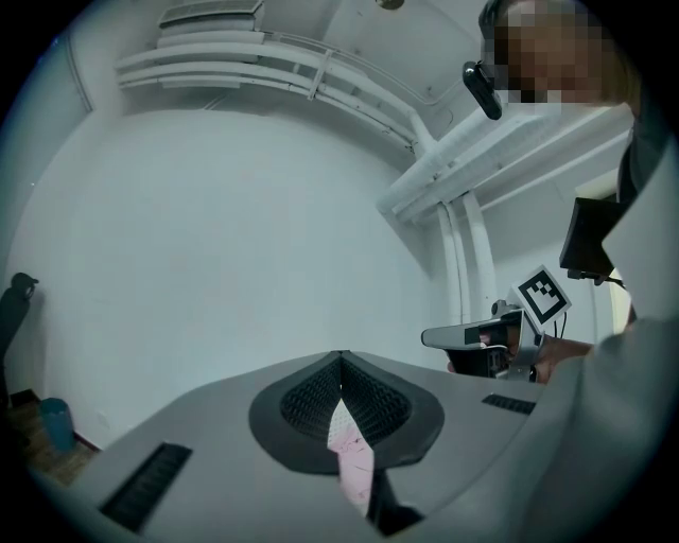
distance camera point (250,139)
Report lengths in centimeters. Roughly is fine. Looks like 79 cm.
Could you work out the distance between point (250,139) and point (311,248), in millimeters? Roughly 878 mm in a straight line.
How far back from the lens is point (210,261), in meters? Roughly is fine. It's 0.60 m away.
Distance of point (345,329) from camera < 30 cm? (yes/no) no
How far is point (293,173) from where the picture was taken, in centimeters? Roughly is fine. 86 cm from the camera.
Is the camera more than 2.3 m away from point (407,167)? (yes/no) no
